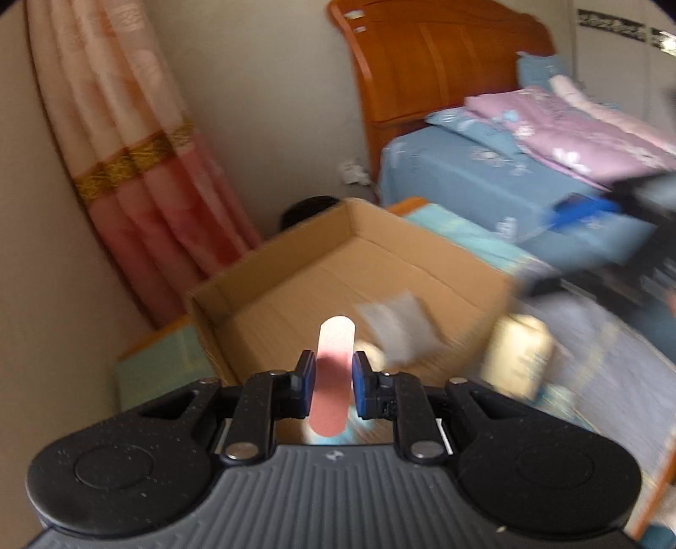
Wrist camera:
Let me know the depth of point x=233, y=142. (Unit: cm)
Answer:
96.8
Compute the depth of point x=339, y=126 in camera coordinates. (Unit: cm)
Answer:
114.3
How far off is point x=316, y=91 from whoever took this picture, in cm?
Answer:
101.8
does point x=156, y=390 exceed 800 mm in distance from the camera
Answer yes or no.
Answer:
no
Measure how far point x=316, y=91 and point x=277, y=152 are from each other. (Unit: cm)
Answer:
28.1
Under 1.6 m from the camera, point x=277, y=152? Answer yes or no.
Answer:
yes
